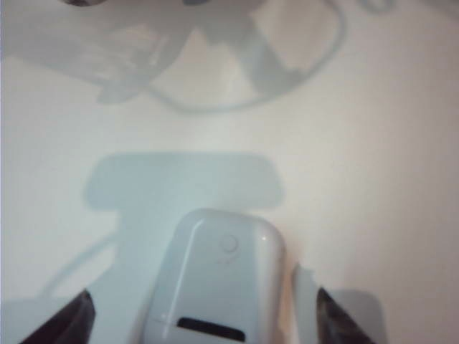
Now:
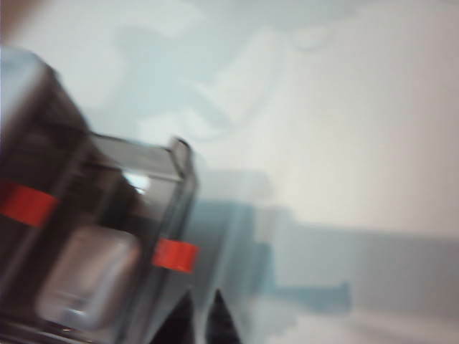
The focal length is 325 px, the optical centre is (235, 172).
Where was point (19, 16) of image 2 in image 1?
out of view
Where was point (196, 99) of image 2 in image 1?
out of view
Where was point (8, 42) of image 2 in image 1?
out of view
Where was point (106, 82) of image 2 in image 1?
out of view
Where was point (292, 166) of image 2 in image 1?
out of view
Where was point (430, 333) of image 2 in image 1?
out of view
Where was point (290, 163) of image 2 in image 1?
out of view
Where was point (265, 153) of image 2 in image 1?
out of view
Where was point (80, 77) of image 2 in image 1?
out of view
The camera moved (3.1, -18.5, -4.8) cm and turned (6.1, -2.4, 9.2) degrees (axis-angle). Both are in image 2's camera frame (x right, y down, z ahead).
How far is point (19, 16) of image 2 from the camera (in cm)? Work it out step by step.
In image 1: out of view, so can't triangulate
Depth: about 43.5 cm
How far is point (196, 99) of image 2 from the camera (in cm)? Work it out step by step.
In image 1: out of view, so can't triangulate
Depth: about 34.1 cm
